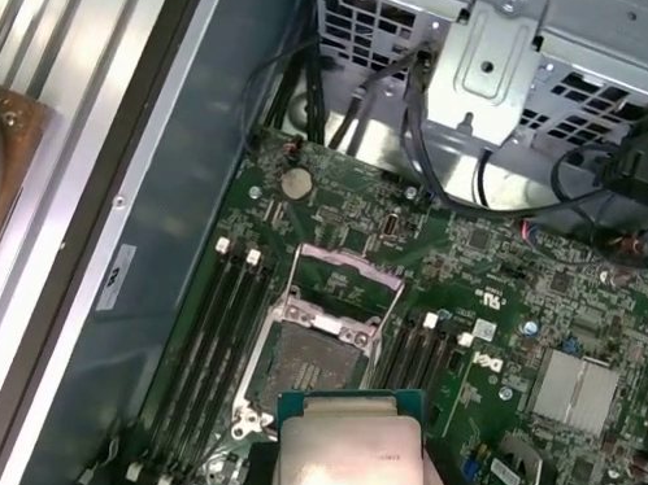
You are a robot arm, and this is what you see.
Query: For the log: distance between the spot at pixel <29, 108> and the spot at pixel <478, 258>? Answer in centimetres.
Result: Approximately 32.0 centimetres.
Query: Tell me how far into the scene the spot at pixel <478, 258> sits, measured from the camera. Answer in centimetres.
Result: Approximately 33.1 centimetres.
Query: How much distance lies between the spot at pixel <99, 141> and the spot at pixel <265, 245>, point to point? Answer in centimetres.
Result: Approximately 14.4 centimetres.
